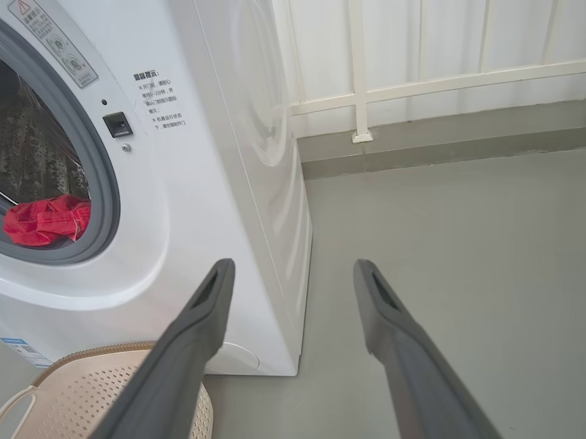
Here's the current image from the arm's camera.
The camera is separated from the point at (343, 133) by 44.8in.
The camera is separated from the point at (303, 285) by 23.7in.
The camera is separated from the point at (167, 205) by 12.2in.
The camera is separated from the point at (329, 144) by 43.3in.
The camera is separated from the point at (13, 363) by 25.7in.
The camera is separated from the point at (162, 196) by 12.2in.
